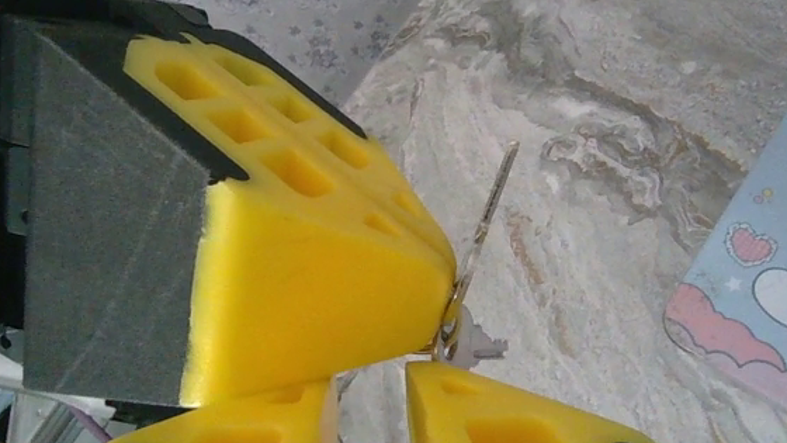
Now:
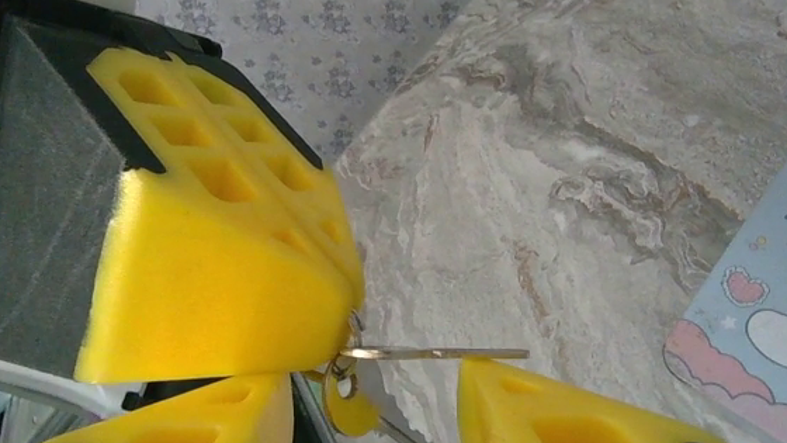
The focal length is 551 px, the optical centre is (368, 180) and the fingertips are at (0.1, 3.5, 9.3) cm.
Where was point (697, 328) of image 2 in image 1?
[699, 292]
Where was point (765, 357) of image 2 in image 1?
[774, 321]
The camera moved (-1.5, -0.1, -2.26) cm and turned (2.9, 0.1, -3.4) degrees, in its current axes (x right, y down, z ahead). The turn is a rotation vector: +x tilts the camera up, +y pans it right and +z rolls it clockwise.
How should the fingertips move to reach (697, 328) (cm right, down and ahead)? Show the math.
Same point in image 1: (699, 292)
Lens distortion: small
Corrected for the turn = (699, 292) rotated by (-2.9, -0.1, 3.4) degrees = (694, 341)
Disparity in y = 341 - 328 = 13 px
Pixels from centre = 341 - 180 = 161 px
Depth = (focal length * move down - pixels from centre * move ahead) / disparity = (551 * (-0.1) - 161 * (-2.26)) / 13 = (-55.1 - (-363.86)) / 13 = 308.76 / 13 = 23.8 cm
Right of the camera ≈ 14.4 cm
Down from the camera ≈ 6.5 cm
Offset = (right, down, depth) - fingertips = (14.4, 6.5, 23.8) - (0.1, 3.5, 9.3) = (14.3, 3.0, 14.5) cm
Between the fingers? no
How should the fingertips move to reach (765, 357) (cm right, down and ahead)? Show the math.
Same point in image 1: (774, 321)
Lens distortion: small
Corrected for the turn = (774, 321) rotated by (-2.9, -0.1, 3.4) degrees = (769, 375)
Disparity in y = 375 - 357 = 18 px
Pixels from centre = 375 - 180 = 195 px
Depth = (focal length * move down - pixels from centre * move ahead) / disparity = (551 * (-0.1) - 195 * (-2.26)) / 18 = (-55.1 - (-440.7)) / 18 = 385.6 / 18 = 21.4 cm
Right of the camera ≈ 15.6 cm
Down from the camera ≈ 7.0 cm
Offset = (right, down, depth) - fingertips = (15.6, 7.0, 21.4) - (0.1, 3.5, 9.3) = (15.5, 3.5, 12.1) cm
Between the fingers? no
